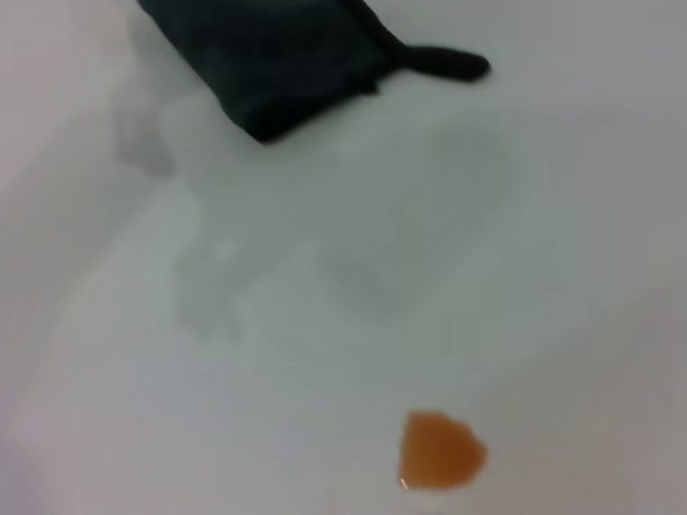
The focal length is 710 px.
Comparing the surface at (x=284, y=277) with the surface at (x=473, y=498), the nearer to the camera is the surface at (x=473, y=498).
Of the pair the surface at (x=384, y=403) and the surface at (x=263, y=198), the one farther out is the surface at (x=263, y=198).
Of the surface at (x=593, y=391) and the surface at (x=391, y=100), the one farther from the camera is the surface at (x=391, y=100).
